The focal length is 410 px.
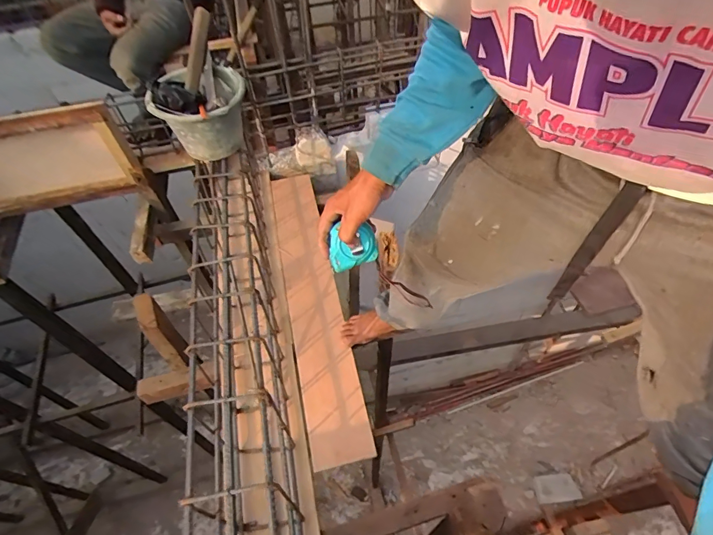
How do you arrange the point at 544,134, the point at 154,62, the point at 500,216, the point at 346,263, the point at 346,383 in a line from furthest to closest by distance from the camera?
1. the point at 154,62
2. the point at 346,383
3. the point at 500,216
4. the point at 346,263
5. the point at 544,134

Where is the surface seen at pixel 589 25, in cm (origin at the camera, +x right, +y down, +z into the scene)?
(14.4, -14.9, 25.0)

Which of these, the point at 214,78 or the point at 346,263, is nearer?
the point at 346,263

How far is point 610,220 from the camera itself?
1.754 feet

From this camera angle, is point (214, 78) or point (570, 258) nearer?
point (570, 258)

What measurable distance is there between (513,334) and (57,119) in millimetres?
2257

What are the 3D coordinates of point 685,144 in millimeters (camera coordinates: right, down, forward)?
(238, -89, 293)

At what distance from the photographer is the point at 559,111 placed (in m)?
0.329

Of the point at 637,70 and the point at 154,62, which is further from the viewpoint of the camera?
the point at 154,62

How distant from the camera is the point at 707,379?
601 mm

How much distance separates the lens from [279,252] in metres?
1.372

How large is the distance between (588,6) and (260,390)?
0.677 metres

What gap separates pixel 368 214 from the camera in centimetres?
54.4

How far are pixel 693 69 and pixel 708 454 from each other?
0.789m

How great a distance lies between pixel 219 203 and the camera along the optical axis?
1140 millimetres

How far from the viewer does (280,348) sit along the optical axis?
3.719 ft

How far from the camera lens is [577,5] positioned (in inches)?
9.69

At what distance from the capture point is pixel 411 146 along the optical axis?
0.510 metres

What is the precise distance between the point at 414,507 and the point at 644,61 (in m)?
0.916

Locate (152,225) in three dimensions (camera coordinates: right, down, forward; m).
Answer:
(-0.729, -0.149, 1.449)

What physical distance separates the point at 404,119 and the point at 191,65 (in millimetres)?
850

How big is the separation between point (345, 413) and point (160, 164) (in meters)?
1.198

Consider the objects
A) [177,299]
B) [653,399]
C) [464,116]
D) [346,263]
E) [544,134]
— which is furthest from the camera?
[177,299]
